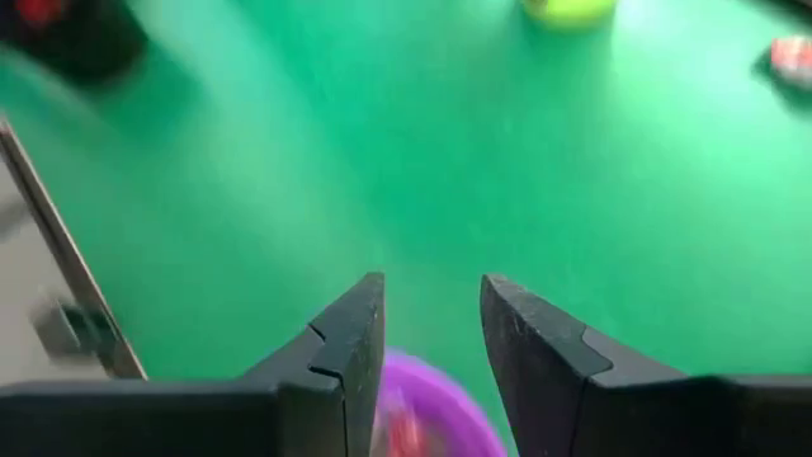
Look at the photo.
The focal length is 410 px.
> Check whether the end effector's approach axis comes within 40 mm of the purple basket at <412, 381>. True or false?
False.
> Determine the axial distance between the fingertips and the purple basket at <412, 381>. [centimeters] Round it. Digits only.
8
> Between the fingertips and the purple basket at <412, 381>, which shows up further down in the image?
The purple basket at <412, 381>.
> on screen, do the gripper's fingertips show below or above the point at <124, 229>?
Below.
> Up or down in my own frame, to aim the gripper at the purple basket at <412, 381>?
down
